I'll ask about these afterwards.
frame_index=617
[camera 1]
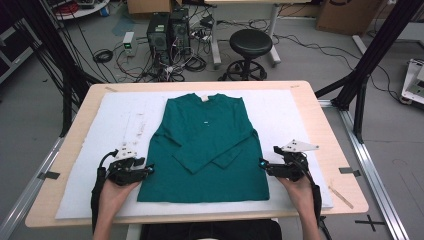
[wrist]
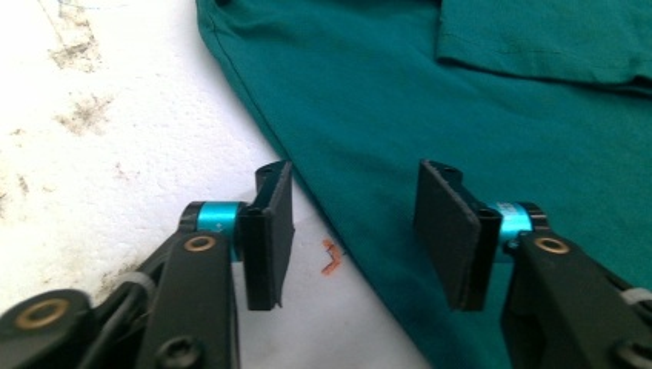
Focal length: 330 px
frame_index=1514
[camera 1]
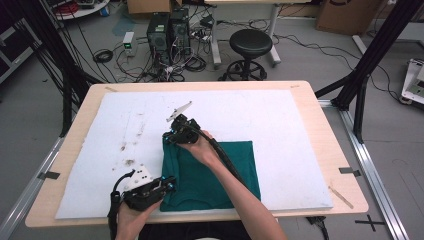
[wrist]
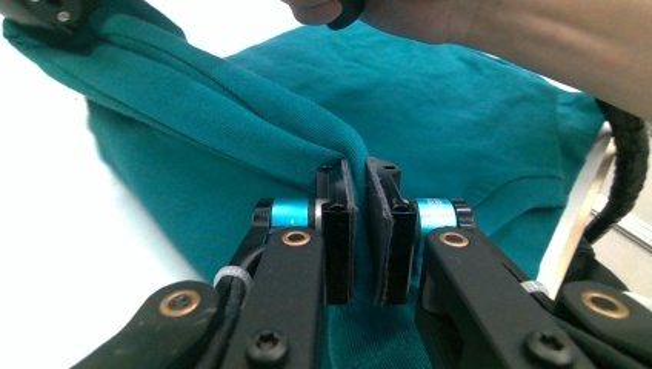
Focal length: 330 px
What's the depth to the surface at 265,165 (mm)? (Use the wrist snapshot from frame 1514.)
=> It's about 135 mm away.
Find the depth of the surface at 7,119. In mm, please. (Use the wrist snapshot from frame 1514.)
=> 183 mm from the camera.
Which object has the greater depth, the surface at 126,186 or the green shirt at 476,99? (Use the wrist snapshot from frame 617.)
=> Probably the green shirt at 476,99.
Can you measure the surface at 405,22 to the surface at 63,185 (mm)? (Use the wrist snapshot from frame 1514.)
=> 187 mm or so.
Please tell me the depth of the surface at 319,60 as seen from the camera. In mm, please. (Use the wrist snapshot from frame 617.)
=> Around 141 mm.
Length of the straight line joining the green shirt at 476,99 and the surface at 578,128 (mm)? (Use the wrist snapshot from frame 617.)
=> My estimate is 42 mm.
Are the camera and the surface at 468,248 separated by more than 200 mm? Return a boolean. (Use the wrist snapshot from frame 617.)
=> false
